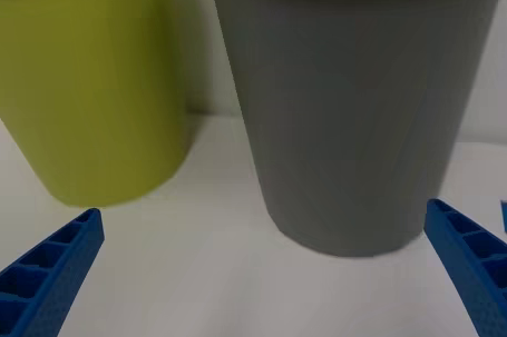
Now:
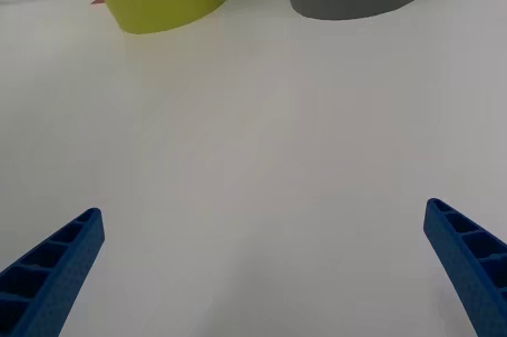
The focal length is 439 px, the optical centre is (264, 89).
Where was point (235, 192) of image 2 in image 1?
out of view
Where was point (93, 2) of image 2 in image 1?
hidden
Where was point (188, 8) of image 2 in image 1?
[134, 182]
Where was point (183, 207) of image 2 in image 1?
out of view
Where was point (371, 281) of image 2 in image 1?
out of view
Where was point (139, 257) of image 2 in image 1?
out of view
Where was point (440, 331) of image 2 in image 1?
out of view
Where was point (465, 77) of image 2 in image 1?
out of view
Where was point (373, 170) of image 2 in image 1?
out of view
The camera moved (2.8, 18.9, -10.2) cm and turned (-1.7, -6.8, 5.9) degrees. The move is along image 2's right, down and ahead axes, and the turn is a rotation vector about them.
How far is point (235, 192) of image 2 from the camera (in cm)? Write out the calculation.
Same point in image 1: out of view, so can't triangulate
Estimated depth ≈ 28.7 cm
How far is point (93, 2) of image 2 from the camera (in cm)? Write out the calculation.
Same point in image 1: hidden, so can't triangulate
Estimated depth ≈ 71.9 cm
